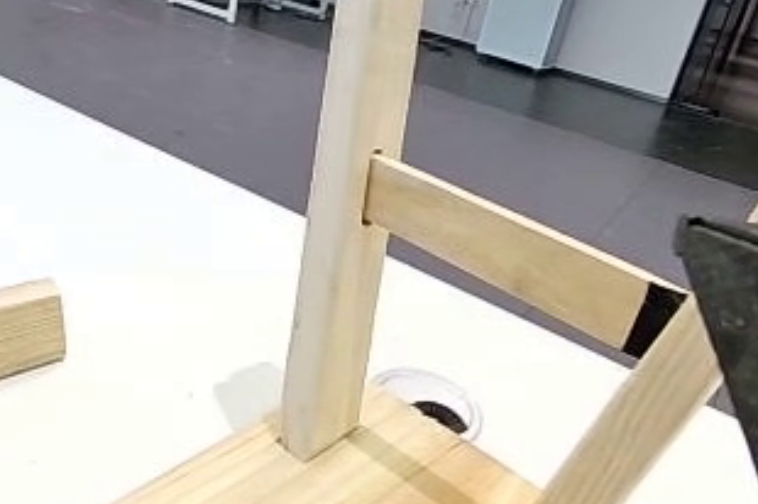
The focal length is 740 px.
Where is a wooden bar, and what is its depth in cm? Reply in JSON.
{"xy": [605, 297], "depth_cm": 23.5}
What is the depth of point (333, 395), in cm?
30.0
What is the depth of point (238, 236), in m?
0.518
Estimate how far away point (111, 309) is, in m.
0.403
